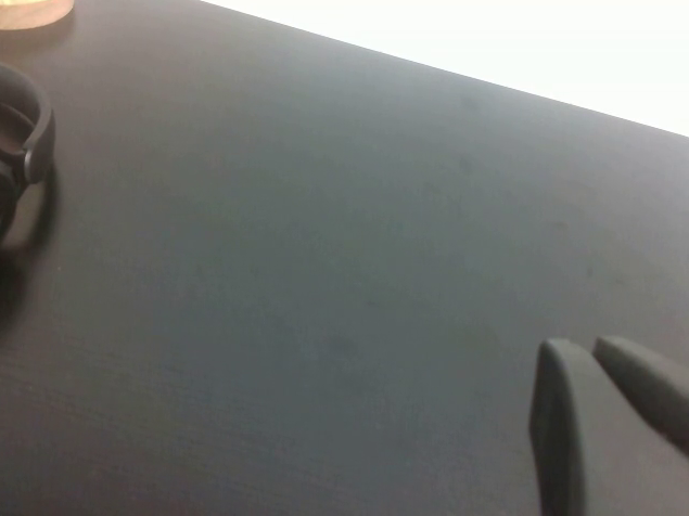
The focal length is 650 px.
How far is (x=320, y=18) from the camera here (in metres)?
0.508

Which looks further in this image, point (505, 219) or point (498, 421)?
point (505, 219)

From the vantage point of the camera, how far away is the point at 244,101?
39.8 centimetres

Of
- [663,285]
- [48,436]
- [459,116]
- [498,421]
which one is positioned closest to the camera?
[48,436]

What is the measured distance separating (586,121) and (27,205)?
383 mm

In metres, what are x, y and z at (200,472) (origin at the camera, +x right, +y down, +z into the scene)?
(-0.050, 0.074, 0.225)

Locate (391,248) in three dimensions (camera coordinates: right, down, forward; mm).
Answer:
(23, -5, 330)

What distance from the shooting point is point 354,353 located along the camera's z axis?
276 mm

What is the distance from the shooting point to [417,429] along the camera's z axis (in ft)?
0.844

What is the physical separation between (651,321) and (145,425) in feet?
0.823

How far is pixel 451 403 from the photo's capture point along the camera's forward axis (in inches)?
10.61

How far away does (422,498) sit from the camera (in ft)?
0.781

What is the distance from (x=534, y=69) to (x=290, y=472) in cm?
39.5

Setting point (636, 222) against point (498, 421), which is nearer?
point (498, 421)

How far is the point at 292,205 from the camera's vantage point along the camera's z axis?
0.335 meters

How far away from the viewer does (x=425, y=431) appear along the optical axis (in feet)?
0.844

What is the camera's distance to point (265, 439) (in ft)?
0.783

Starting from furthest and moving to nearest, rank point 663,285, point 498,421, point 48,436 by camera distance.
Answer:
1. point 663,285
2. point 498,421
3. point 48,436

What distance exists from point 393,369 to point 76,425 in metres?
0.124

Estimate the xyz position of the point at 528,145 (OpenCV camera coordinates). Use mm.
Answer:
(123, -75, 443)

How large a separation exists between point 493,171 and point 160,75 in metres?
0.211

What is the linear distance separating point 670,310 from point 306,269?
0.194 m

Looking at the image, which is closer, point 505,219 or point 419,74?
point 505,219
